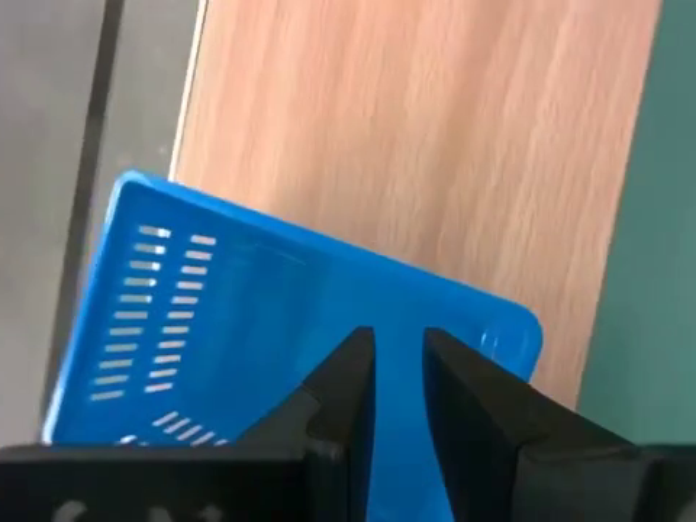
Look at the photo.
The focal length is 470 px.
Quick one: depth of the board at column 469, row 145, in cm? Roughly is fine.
17 cm.
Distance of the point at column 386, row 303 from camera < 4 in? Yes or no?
No.
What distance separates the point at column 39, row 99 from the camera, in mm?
1131 mm.
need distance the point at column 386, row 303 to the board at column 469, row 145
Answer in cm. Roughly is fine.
7 cm.
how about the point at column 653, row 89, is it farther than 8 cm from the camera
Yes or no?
Yes.
